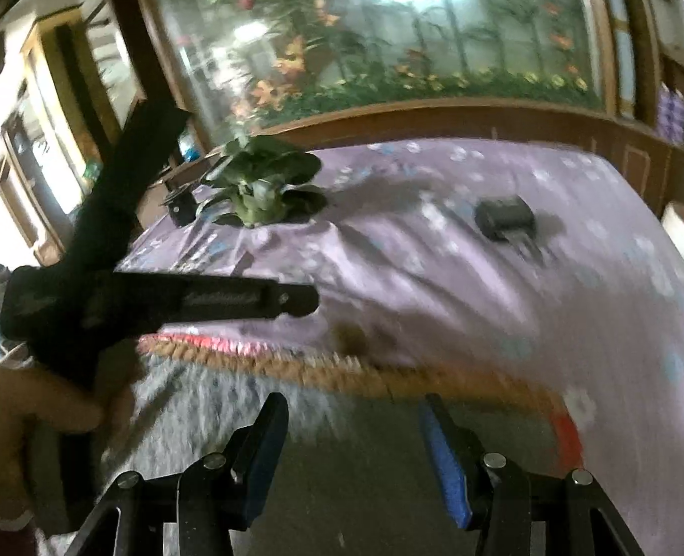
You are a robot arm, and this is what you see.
At which pixel can you see a small black box, and how far away, in centimeters? Answer: [181, 208], 49.3 cm
Point to a bok choy. Answer: [264, 188]
